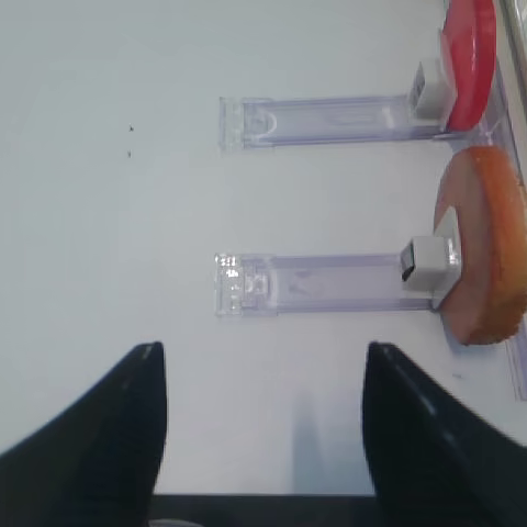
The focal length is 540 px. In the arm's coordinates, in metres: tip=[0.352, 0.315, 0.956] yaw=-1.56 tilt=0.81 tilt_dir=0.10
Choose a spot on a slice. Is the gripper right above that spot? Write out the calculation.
Slice: pixel (484, 307)
Where the gripper would land: (293, 434)
Gap right in the picture ≈ 0.085 m
Gap up in the picture ≈ 0.044 m
Picture right, in the arm's axes = (cos(yaw), sin(yaw)) = (cos(-1.56), sin(-1.56)) = (0.011, -1.000)
Picture up, in the arm's axes = (-sin(yaw), cos(yaw)) = (1.000, 0.011)
Move = gap right · picture right + gap up · picture up = 0.085 · (0.011, -1.000) + 0.044 · (1.000, 0.011) = (0.045, -0.085) m
New position = tip + move = (0.352, 0.315) + (0.045, -0.085) = (0.397, 0.230) m
Length of the move = √(0.045² + (-0.085)²) = 0.096 m
Lined up (within 0.02 m)? 0.096 ≥ 0.02, so no
